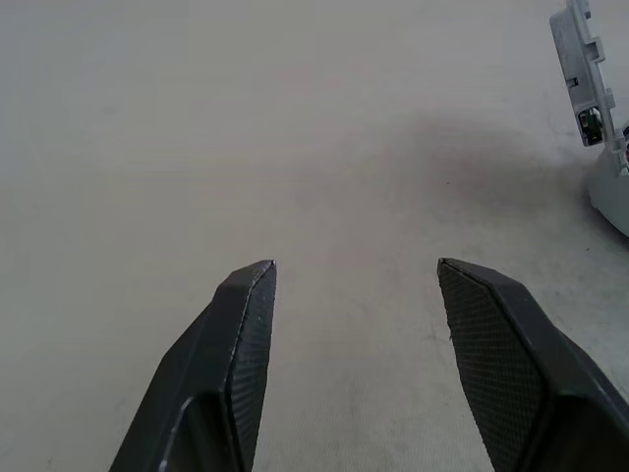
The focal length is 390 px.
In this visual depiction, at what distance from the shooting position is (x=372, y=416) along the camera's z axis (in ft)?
0.43

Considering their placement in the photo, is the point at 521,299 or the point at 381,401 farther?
the point at 381,401

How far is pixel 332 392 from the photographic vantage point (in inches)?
5.29

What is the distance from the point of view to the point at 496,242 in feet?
0.60

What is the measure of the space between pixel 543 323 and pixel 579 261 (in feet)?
0.45

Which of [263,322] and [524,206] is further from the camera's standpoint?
[524,206]

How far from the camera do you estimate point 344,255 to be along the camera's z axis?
17.7 centimetres

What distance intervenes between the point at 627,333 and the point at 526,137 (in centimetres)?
13.2

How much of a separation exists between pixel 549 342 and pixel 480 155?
184mm

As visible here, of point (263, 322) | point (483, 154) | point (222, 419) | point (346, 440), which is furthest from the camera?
point (483, 154)

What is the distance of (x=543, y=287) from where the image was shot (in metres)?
0.17

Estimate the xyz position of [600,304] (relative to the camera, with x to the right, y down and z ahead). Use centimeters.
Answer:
(12.2, 2.9, 16.3)

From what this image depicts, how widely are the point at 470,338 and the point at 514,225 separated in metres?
0.13

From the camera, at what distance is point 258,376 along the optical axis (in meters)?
0.08

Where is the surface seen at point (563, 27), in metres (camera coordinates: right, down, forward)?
(0.105, -0.089, 0.161)

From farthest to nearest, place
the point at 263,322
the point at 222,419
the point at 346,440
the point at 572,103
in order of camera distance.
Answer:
1. the point at 572,103
2. the point at 346,440
3. the point at 263,322
4. the point at 222,419

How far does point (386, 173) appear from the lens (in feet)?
0.70

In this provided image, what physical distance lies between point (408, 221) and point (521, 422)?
134 mm

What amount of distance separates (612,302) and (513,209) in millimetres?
60

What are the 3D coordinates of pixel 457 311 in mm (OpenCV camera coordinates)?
(34, 18, 91)

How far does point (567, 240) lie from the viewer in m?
0.18

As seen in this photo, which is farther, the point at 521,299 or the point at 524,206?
the point at 524,206

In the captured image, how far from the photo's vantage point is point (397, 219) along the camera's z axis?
0.19 meters
